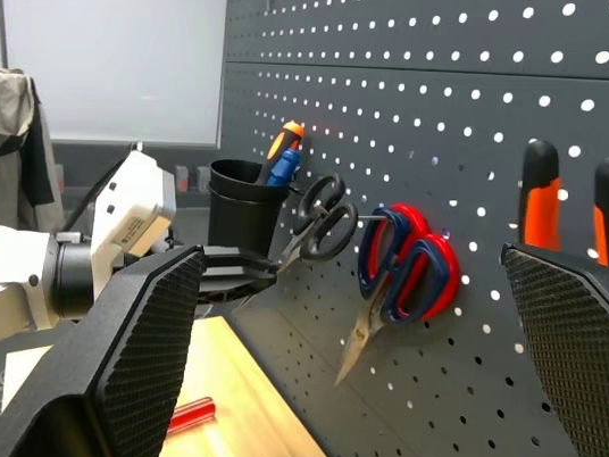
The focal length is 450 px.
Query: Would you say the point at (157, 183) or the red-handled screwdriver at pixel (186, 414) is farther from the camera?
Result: The red-handled screwdriver at pixel (186, 414)
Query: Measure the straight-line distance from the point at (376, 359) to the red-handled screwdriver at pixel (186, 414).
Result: 9.1 inches
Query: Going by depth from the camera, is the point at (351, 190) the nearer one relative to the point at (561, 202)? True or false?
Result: False
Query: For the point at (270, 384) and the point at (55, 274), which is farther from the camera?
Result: The point at (270, 384)
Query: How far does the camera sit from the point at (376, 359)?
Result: 15.0 inches
